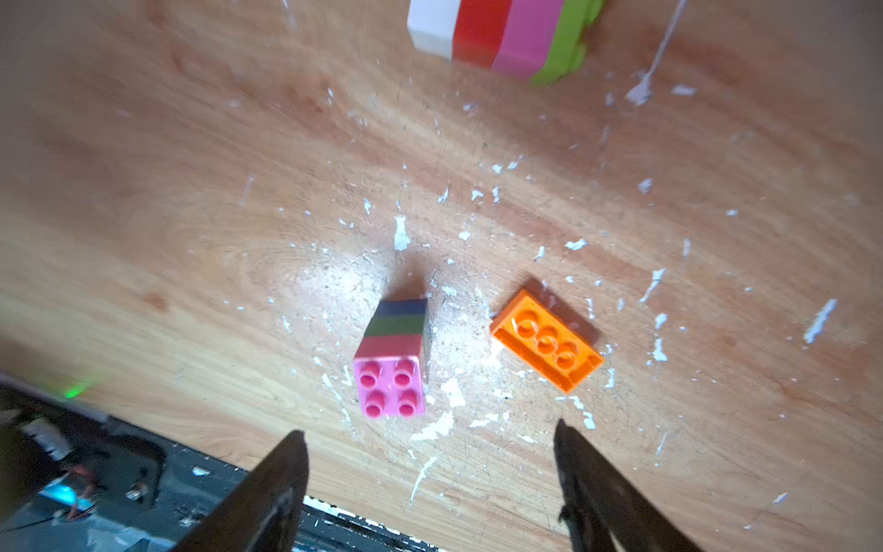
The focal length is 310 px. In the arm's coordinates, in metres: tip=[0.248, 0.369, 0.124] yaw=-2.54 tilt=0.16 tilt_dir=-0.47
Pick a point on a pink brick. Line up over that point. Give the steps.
Pink brick: pixel (387, 363)
Where the gripper would land: (447, 297)
Gap right in the image ≈ -0.025 m
Gap up in the image ≈ -0.007 m
Image right, in the arm's axes = (cos(yaw), sin(yaw)) = (cos(-2.54), sin(-2.54)) = (-0.824, -0.566)
Image up, in the arm's axes = (-sin(yaw), cos(yaw)) = (0.566, -0.824)
Move = gap right × image right + gap up × image up = -0.025 × (-0.824, -0.566) + (-0.007) × (0.566, -0.824) = (0.017, 0.020) m
Target = tip + move = (0.248, 0.369) + (0.017, 0.020) = (0.265, 0.389) m
Distance to move = √(0.017² + 0.020²) = 0.026 m
Already lined up (within 0.02 m)? 0.026 ≥ 0.02, so no
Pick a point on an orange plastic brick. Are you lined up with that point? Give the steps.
Orange plastic brick: pixel (535, 334)
Where the gripper would land: (447, 297)
Gap right in the image ≈ 0.054 m
Gap up in the image ≈ -0.015 m
Image right, in the arm's axes = (cos(yaw), sin(yaw)) = (cos(-2.54), sin(-2.54)) = (-0.824, -0.566)
Image up, in the arm's axes = (-sin(yaw), cos(yaw)) = (0.566, -0.824)
Move = gap right × image right + gap up × image up = 0.054 × (-0.824, -0.566) + (-0.015) × (0.566, -0.824) = (-0.053, -0.018) m
Target = tip + move = (0.248, 0.369) + (-0.053, -0.018) = (0.195, 0.351) m
Distance to move = √((-0.053)² + (-0.018)²) = 0.056 m
Lined up (within 0.02 m)? 0.056 ≥ 0.02, so no
